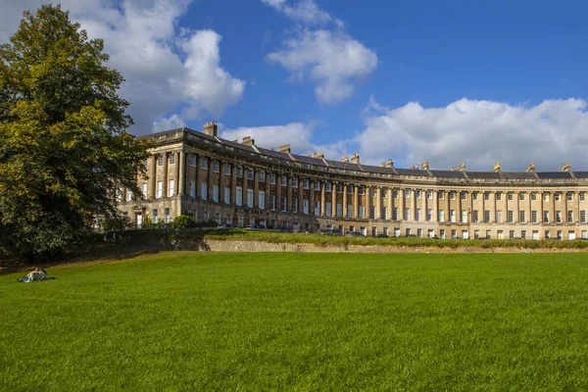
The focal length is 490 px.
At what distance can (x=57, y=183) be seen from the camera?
3105 cm

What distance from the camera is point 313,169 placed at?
75.9 metres

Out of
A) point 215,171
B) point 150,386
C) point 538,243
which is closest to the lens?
point 150,386

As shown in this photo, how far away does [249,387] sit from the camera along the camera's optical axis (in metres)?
7.45

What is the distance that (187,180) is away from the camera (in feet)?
186

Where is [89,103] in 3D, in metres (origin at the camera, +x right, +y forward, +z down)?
(-15.13, 36.06, -6.86)

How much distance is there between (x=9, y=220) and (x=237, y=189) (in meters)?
36.1

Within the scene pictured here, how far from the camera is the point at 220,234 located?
41344 millimetres

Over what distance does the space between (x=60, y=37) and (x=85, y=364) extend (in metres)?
32.8

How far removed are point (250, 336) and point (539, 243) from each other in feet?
125

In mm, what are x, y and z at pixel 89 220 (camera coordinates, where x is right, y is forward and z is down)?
(-14813, 35312, 1812)

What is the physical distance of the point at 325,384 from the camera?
7.49 m

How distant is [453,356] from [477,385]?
956mm

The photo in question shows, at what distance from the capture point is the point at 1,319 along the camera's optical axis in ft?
39.0

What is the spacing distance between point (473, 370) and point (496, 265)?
1446cm

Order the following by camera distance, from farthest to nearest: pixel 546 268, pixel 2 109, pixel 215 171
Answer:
pixel 215 171
pixel 2 109
pixel 546 268

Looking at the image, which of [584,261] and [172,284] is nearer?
[172,284]

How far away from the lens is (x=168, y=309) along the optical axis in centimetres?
1226

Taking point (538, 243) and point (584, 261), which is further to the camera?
point (538, 243)

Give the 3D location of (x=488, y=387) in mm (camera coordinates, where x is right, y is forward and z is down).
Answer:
(2883, 7219, 2839)

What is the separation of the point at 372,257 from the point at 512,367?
24406mm

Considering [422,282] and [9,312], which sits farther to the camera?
[422,282]

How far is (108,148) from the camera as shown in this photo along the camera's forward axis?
33000 mm
